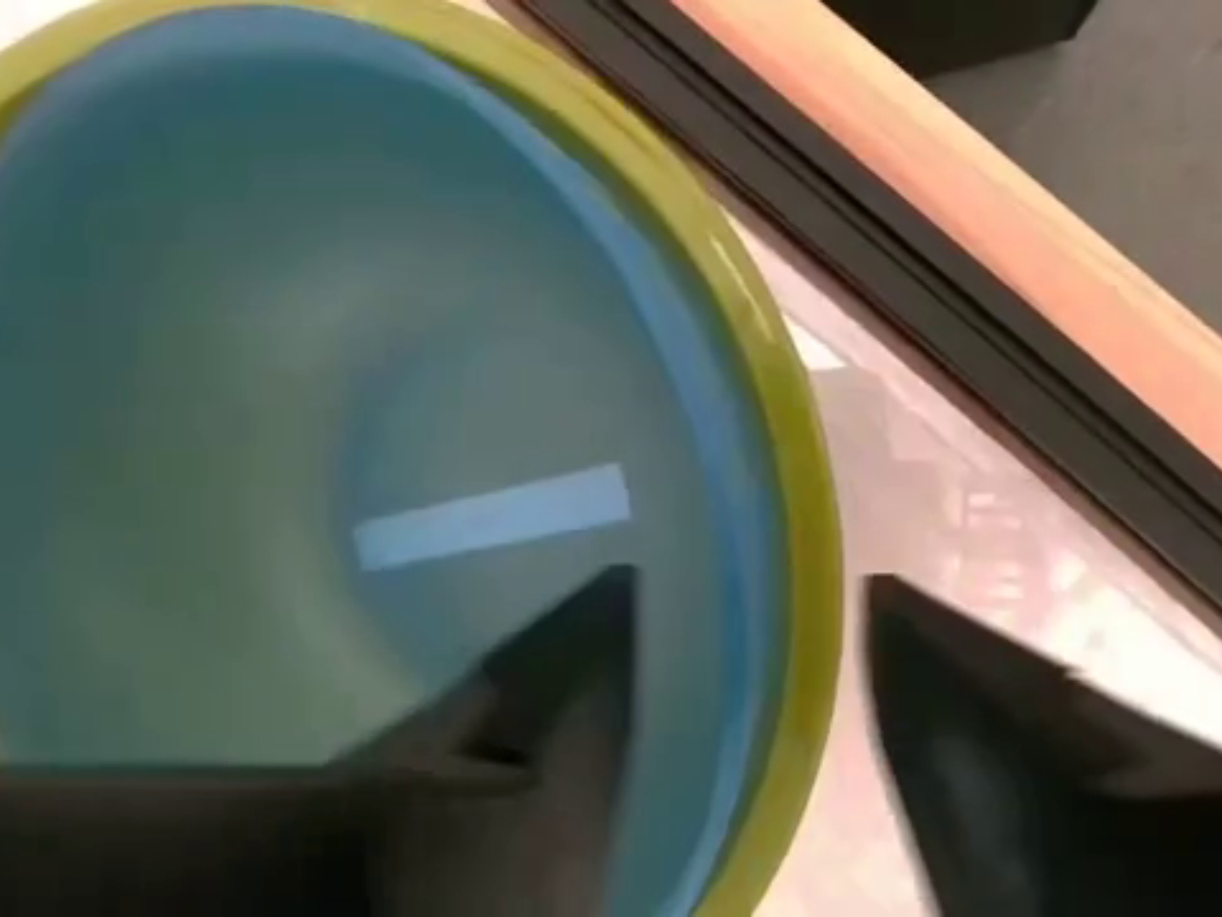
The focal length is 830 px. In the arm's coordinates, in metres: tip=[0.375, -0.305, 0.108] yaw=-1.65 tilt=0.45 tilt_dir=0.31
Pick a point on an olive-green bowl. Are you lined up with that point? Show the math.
Olive-green bowl: at (803, 548)
Where the gripper would land: (756, 596)
Error right in the image ≈ 0.007 m
Error up in the image ≈ 0.007 m
Image right, in the arm's axes = (cos(yaw), sin(yaw)) = (cos(-1.65), sin(-1.65)) = (-0.079, -0.997)
Image up, in the arm's axes = (-sin(yaw), cos(yaw)) = (0.997, -0.079)
Move = error right × image right + error up × image up = 0.007 × (-0.079, -0.997) + 0.007 × (0.997, -0.079) = (0.006, -0.008) m
Goal = tip + move = (0.375, -0.305) + (0.006, -0.008) = (0.381, -0.313) m
Length of the move = √(0.006² + (-0.008)²) = 0.010 m
Lined up (within 0.02 m)? 0.010 < 0.02, so yes
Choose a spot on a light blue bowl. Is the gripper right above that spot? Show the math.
Light blue bowl: at (311, 434)
Where the gripper would land: (756, 596)
Error right in the image ≈ -0.094 m
Error up in the image ≈ 0.028 m
Image right, in the arm's axes = (cos(yaw), sin(yaw)) = (cos(-1.65), sin(-1.65)) = (-0.079, -0.997)
Image up, in the arm's axes = (-sin(yaw), cos(yaw)) = (0.997, -0.079)
Move = error right × image right + error up × image up = -0.094 × (-0.079, -0.997) + 0.028 × (0.997, -0.079) = (0.035, 0.092) m
Goal = tip + move = (0.375, -0.305) + (0.035, 0.092) = (0.410, -0.213) m
Length of the move = √(0.035² + 0.092²) = 0.098 m
Lined up (within 0.02 m)? 0.098 ≥ 0.02, so no
